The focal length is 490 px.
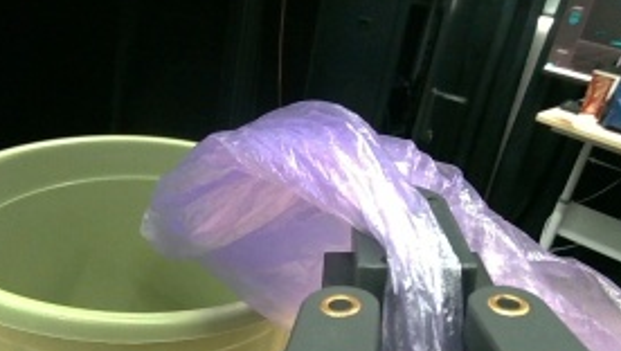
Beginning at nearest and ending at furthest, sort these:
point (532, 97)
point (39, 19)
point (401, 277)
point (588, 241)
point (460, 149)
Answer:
point (401, 277)
point (39, 19)
point (588, 241)
point (532, 97)
point (460, 149)

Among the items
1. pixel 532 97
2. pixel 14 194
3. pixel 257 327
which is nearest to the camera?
pixel 257 327

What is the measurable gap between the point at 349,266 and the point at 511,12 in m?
2.225

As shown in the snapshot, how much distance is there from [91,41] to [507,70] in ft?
5.284

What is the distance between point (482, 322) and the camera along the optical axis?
64 mm

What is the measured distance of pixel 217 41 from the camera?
5.341ft

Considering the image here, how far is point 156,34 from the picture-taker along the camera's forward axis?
59.68 inches

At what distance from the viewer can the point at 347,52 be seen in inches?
66.47

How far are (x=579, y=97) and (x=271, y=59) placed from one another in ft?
3.996

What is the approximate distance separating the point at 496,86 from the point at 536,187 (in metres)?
0.482

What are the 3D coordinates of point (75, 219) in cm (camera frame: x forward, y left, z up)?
(36.1, 16.7, -3.2)

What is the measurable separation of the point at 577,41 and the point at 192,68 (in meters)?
1.347

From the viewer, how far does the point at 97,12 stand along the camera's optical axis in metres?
1.395

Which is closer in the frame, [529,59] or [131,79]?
[131,79]

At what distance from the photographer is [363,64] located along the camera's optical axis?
167.6cm

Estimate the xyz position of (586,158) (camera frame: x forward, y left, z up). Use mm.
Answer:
(1712, -1013, 62)

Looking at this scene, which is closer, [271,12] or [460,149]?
[271,12]

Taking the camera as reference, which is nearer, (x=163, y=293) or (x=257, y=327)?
(x=257, y=327)

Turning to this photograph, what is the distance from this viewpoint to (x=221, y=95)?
5.597ft

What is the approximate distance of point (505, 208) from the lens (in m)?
2.125

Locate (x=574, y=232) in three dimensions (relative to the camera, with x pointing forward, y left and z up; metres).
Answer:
(1.825, -1.037, -0.225)

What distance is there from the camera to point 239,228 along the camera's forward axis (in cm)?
14.8

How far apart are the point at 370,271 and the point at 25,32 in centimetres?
148.2
